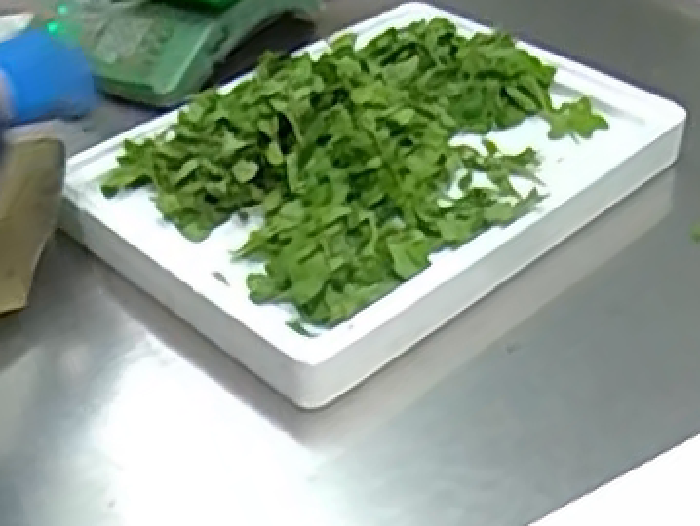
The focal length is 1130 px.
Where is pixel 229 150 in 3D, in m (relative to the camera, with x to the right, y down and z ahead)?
(-0.108, -0.100, 1.004)

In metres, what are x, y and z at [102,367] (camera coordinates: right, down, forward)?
(-0.208, 0.088, 0.944)

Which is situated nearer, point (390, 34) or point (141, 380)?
point (141, 380)

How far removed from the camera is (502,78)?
45.14 inches

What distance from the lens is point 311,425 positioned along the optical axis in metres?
0.861

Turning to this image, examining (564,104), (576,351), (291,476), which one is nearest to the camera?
(291,476)

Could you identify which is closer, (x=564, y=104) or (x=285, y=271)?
(x=285, y=271)

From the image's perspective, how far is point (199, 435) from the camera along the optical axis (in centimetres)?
84.4

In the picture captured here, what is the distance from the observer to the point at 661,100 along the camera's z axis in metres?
1.111

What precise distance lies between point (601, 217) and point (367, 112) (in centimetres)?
23.6

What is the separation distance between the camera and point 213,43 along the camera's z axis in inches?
47.73

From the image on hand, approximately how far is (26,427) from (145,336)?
0.686ft

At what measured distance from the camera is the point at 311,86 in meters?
1.057

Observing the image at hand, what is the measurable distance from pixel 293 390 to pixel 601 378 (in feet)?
0.777

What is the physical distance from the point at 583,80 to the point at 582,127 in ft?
0.198

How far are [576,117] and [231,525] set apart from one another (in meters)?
0.572

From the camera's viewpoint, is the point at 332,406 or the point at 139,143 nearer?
the point at 332,406

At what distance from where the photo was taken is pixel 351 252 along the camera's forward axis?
933 millimetres

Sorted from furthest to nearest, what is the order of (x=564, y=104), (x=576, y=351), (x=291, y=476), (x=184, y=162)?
1. (x=564, y=104)
2. (x=184, y=162)
3. (x=576, y=351)
4. (x=291, y=476)

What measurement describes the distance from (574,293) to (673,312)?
0.145 meters

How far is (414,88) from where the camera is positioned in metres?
1.157

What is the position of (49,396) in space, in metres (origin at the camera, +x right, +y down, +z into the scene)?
(-0.280, 0.125, 1.050)

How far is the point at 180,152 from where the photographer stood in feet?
3.429
